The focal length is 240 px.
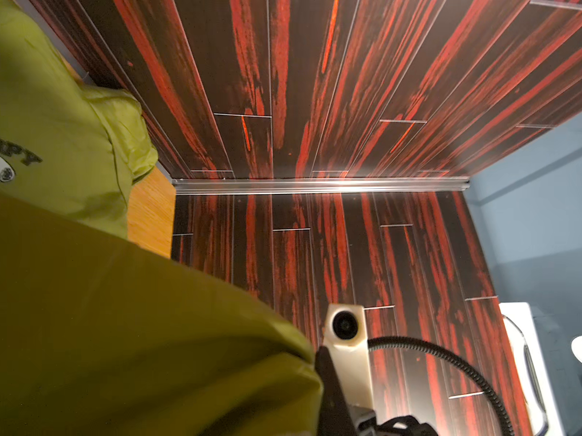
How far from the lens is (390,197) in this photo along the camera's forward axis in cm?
78.5

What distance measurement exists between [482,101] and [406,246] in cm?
40.5

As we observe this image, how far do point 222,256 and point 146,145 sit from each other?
1.160 ft

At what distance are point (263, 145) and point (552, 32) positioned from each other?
517mm

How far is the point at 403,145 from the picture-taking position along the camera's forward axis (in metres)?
0.602

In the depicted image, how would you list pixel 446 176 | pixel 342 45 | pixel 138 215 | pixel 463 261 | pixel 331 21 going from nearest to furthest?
pixel 331 21 < pixel 342 45 < pixel 138 215 < pixel 463 261 < pixel 446 176

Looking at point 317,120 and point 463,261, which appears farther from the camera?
point 463,261

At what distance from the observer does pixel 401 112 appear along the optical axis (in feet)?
1.593

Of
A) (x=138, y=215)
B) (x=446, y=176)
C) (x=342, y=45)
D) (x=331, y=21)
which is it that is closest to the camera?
(x=331, y=21)

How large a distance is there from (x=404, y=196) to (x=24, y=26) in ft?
2.726

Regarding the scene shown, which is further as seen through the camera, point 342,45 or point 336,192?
point 336,192

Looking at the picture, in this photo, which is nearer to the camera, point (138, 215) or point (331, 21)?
point (331, 21)

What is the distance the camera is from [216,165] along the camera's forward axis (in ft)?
2.177

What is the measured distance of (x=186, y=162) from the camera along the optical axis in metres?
0.644

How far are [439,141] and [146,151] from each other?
62.9 centimetres

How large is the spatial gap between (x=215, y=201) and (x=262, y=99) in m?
0.374

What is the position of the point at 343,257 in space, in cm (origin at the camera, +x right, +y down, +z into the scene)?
(16.0, 10.9, 71.3)

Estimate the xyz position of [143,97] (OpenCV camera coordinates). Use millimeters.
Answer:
(-251, -194, 446)

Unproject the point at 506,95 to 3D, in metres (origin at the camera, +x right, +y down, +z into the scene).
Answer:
(0.417, -0.222, 0.444)

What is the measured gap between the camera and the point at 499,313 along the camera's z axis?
682mm

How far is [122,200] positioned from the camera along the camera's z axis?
338 millimetres

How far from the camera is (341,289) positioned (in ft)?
2.244

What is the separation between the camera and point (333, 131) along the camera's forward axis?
1.762 ft
